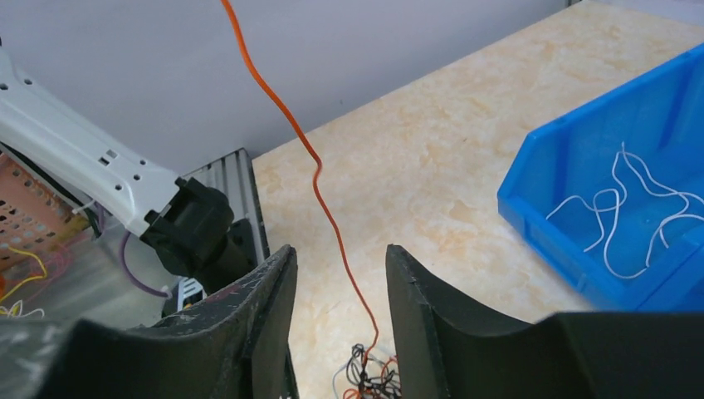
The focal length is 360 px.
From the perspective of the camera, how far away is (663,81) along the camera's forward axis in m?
0.330

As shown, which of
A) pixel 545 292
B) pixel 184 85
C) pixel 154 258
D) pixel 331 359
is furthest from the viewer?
pixel 184 85

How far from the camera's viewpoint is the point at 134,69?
0.558m

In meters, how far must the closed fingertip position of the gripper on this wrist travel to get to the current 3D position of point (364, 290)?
0.266

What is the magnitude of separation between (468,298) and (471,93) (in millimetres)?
562

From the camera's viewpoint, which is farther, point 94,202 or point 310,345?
point 94,202

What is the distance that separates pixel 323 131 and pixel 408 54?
22.3cm

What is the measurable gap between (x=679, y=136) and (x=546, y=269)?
0.696ft

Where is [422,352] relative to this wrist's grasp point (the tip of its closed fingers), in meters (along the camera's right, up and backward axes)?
(0.020, -0.013, 0.070)

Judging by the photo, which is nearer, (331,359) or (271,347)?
(271,347)

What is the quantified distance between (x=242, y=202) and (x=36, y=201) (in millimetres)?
368

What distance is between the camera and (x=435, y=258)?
0.400 metres

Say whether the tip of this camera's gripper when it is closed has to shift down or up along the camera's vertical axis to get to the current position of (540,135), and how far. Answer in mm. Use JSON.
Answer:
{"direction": "up", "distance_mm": 80}

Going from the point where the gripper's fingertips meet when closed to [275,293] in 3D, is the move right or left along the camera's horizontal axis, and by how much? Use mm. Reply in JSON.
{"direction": "left", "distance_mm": 18}

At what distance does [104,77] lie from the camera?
55.2cm

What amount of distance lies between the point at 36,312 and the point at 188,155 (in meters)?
0.337

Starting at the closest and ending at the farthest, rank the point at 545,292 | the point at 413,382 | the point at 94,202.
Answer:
1. the point at 413,382
2. the point at 545,292
3. the point at 94,202

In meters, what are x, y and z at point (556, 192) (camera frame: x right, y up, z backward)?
(0.211, 0.010, -0.368)

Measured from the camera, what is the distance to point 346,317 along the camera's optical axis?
386mm

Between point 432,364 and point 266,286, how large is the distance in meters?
0.049

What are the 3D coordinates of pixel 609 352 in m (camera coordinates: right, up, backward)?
(0.023, -0.013, -0.032)

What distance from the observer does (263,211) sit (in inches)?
21.83

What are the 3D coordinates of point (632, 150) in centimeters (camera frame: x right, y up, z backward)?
(29.6, 5.5, -37.5)

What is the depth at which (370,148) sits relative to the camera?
57.6 centimetres

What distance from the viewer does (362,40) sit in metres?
0.641

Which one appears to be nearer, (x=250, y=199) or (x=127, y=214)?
(x=127, y=214)

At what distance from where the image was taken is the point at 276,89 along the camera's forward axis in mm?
646
